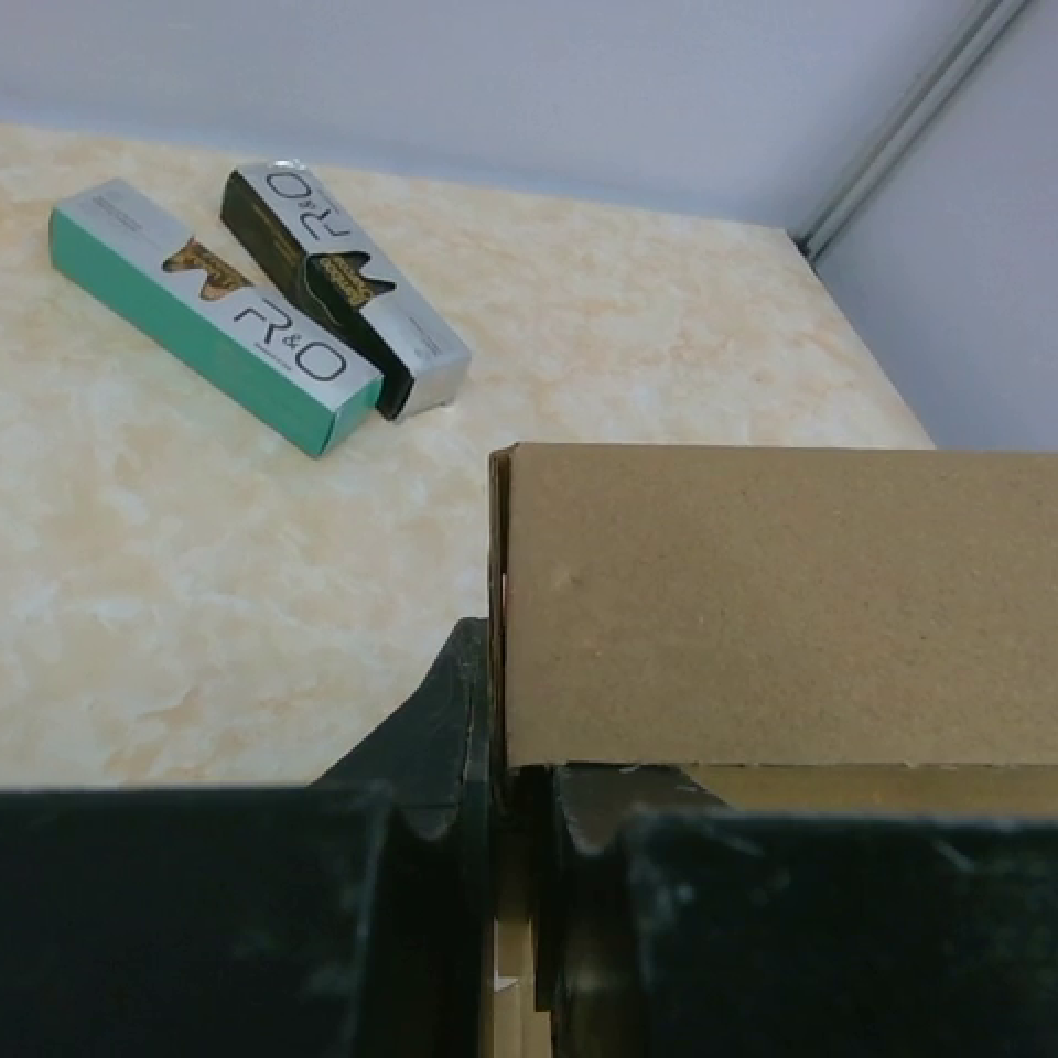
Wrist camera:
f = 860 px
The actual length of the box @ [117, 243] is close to 191 mm.
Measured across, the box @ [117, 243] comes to 55 mm.
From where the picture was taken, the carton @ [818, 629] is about 94 mm away.
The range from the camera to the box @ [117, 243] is 447 mm.
